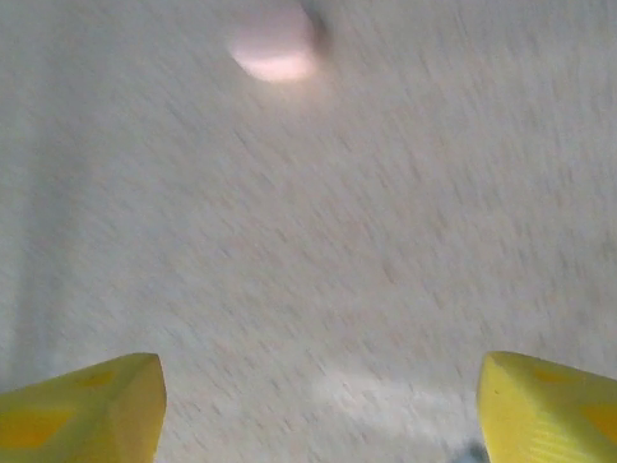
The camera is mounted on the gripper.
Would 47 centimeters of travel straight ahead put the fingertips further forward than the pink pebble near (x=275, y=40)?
Yes.

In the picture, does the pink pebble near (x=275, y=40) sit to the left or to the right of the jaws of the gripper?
left

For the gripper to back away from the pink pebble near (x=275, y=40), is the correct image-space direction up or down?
down

